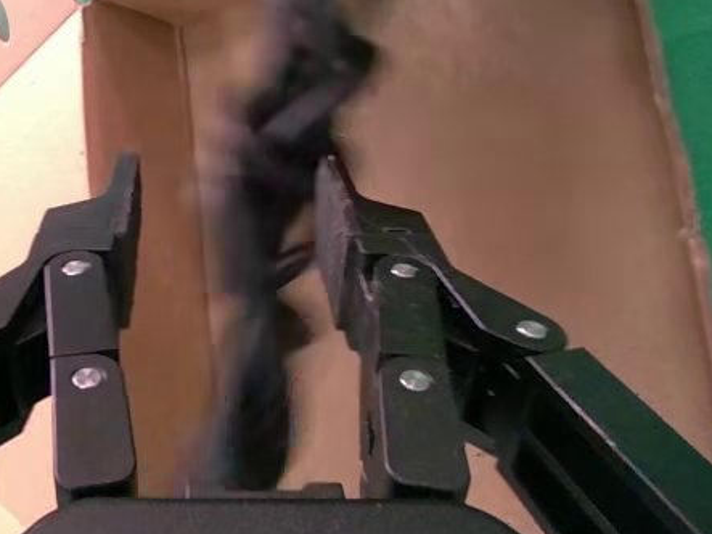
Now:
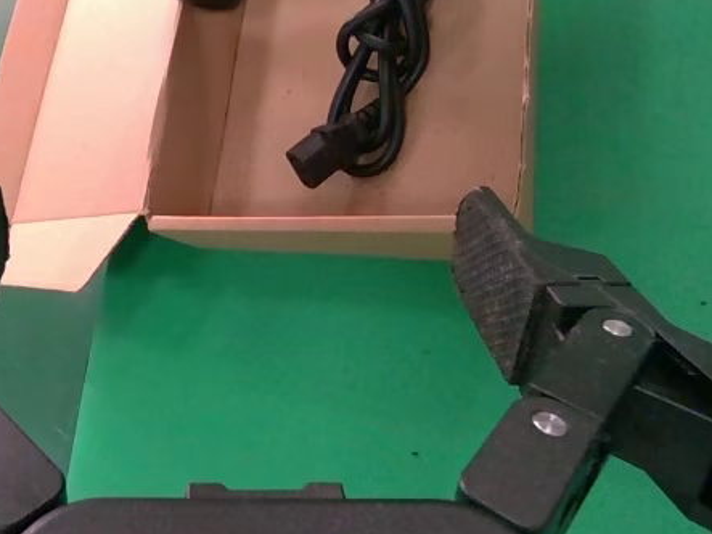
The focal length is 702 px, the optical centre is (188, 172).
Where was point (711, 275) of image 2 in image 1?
out of view
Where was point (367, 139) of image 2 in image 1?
hidden
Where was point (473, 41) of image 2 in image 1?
[576, 272]
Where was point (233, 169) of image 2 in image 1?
hidden
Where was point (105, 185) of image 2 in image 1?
hidden
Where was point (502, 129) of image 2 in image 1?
hidden
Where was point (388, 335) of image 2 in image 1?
out of view
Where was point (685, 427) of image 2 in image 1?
on the gripper
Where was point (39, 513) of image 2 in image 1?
on the gripper
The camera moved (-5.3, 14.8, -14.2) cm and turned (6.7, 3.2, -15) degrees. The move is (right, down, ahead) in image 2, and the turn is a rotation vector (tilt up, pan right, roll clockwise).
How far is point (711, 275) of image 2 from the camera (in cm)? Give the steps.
Match in image 1: out of view, so can't triangulate
Estimated depth ≈ 26.9 cm
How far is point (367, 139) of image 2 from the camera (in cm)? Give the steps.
Match in image 1: hidden, so can't triangulate
Estimated depth ≈ 35.4 cm
